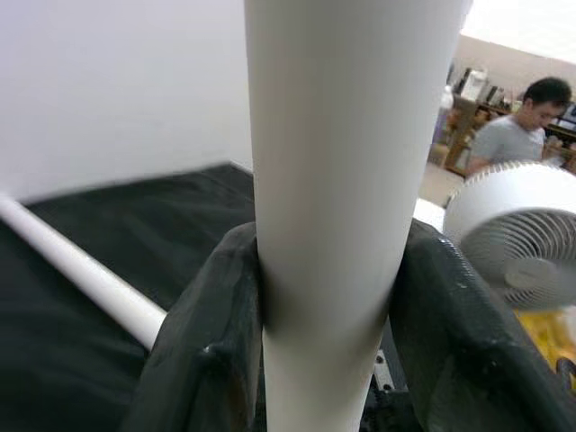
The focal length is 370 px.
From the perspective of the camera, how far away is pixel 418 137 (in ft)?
0.197

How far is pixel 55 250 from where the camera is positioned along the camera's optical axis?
16.49 inches

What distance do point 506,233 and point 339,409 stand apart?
0.604 meters

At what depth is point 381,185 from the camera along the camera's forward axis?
61 mm

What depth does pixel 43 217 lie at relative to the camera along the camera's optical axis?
485 mm

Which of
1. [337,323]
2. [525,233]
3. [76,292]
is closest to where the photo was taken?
[337,323]

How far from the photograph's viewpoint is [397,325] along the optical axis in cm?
7.7

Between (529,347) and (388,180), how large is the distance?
0.035m

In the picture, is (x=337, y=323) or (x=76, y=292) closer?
(x=337, y=323)

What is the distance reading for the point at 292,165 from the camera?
0.201 ft

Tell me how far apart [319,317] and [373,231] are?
22 millimetres

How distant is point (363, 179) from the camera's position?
6.0cm

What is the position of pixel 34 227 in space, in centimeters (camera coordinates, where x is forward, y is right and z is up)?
(44.4, -32.0, -1.8)

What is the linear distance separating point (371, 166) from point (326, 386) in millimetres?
55

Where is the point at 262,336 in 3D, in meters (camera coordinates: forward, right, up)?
(0.081, -0.006, -0.028)

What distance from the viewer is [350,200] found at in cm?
6.1

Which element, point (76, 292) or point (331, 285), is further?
point (76, 292)

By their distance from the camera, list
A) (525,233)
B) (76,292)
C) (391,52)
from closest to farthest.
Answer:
(391,52) → (76,292) → (525,233)

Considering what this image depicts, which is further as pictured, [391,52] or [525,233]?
[525,233]

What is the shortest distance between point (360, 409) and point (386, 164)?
74 millimetres

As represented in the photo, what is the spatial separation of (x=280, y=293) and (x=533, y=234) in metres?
0.625

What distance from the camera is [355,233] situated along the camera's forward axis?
64mm

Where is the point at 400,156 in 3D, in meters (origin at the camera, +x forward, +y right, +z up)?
(0.060, 0.018, 0.010)
